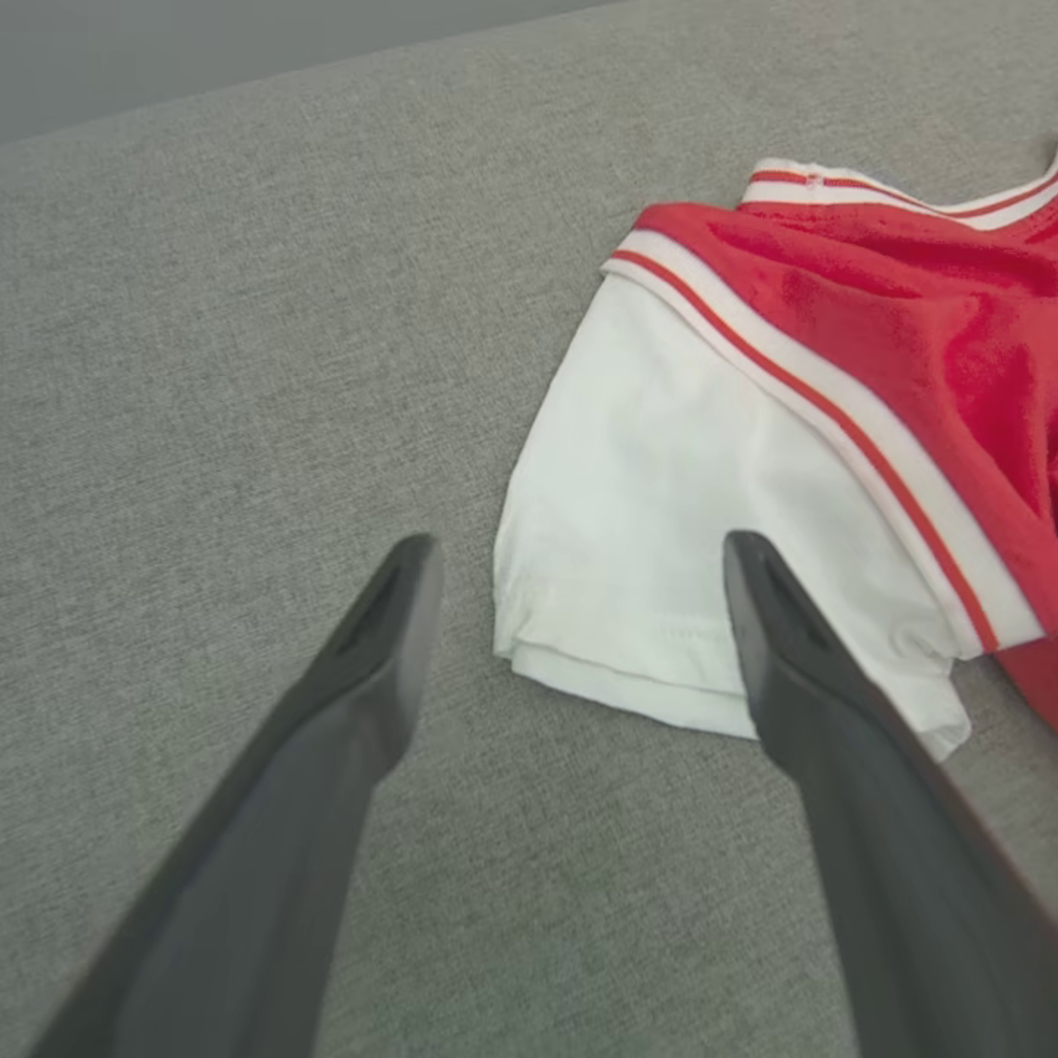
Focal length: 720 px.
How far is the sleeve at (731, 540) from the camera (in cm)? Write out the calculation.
Physical span ~ 12.2 cm
Edges: (521, 449), (971, 644)
Span in the image = sqrt((971 - 521)**2 + (644 - 449)**2) = 490 px
Distance = focal length * physical span / span in the image = 720 * 12.2 / 490 = 17.9 cm
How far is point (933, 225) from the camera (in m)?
0.221
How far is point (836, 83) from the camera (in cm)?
27.6
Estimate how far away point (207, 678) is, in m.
0.171
